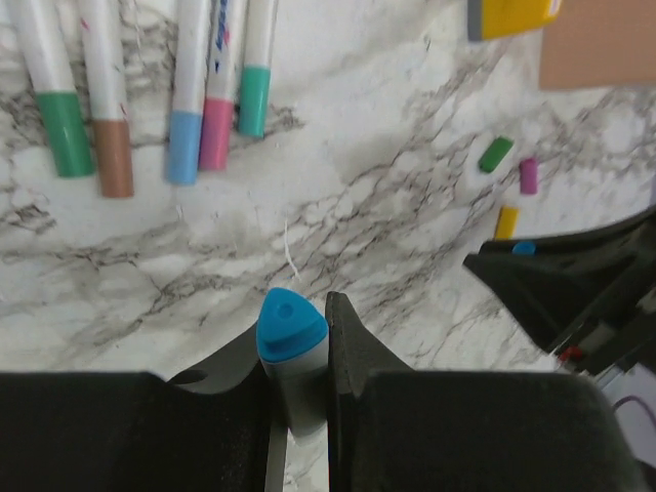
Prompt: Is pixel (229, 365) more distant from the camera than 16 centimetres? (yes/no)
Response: No

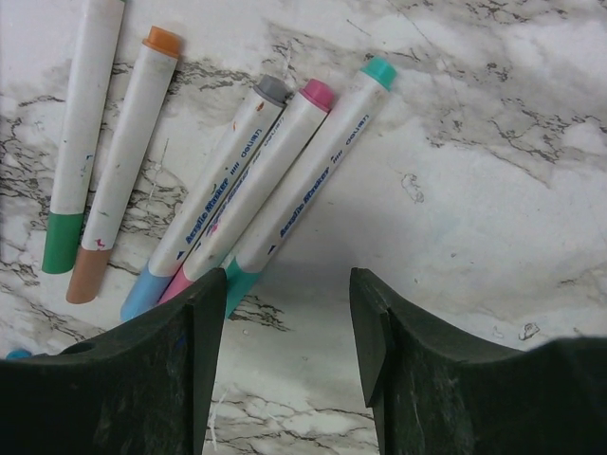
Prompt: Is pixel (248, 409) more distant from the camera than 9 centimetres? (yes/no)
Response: Yes

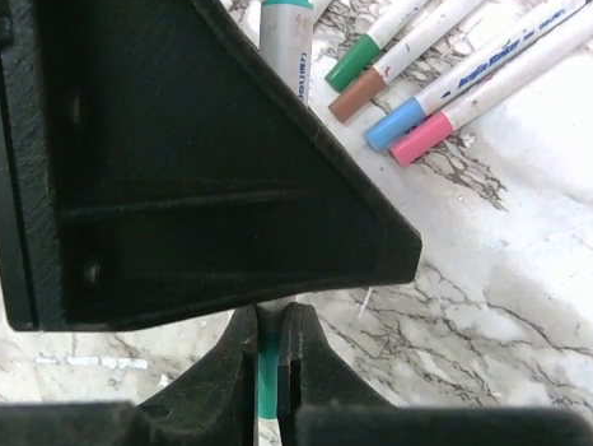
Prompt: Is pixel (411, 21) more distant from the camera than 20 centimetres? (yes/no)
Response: Yes

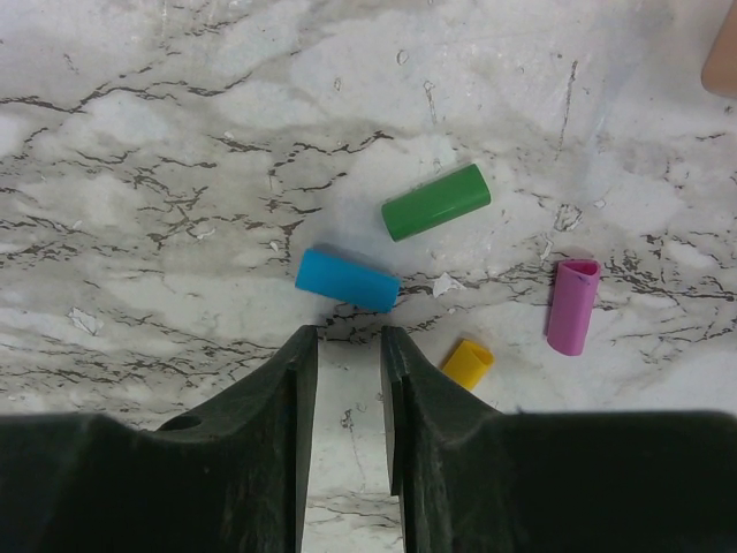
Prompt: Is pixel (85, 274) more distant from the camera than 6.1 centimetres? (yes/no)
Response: Yes

